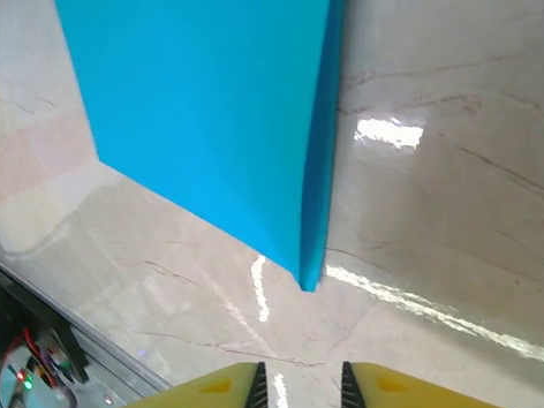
Operator: quick check: the surface at (59, 252) or the surface at (387, 405) closer to cam? Answer in a sentence.
Robot: Weighing the surface at (59, 252) against the surface at (387, 405) for camera distance, the nearer is the surface at (387, 405).
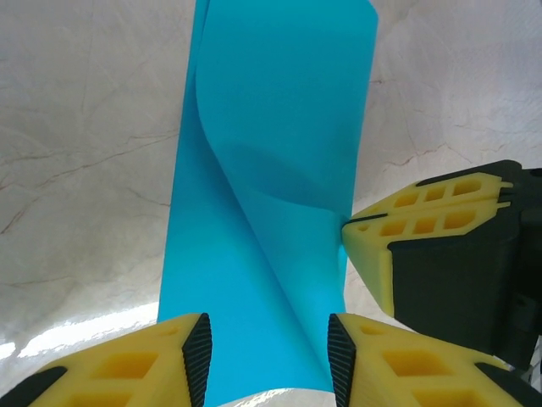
Operator: quick check: the surface at (219, 264) or the surface at (534, 220) closer to cam? Answer in a sentence.
Robot: Weighing the surface at (219, 264) against the surface at (534, 220) for camera distance, the nearer is the surface at (534, 220).
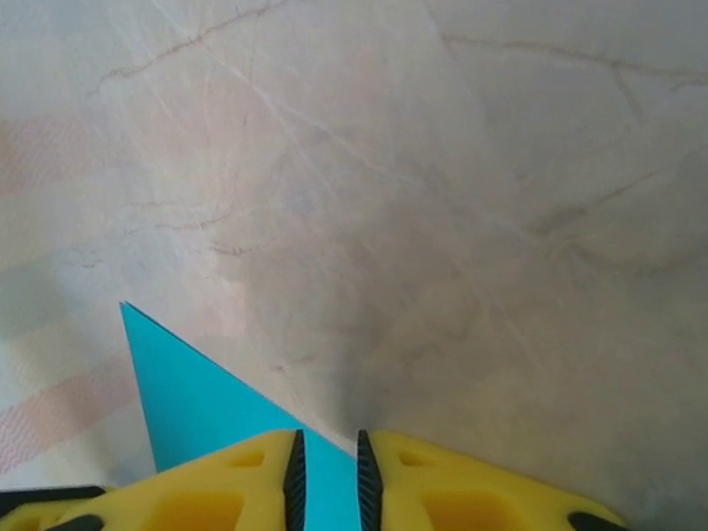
Operator: quick check: the surface at (168, 322) or the surface at (408, 469) closer to cam? Answer in a sentence.
Robot: Weighing the surface at (168, 322) against the surface at (408, 469) for camera distance, the nearer is the surface at (408, 469).
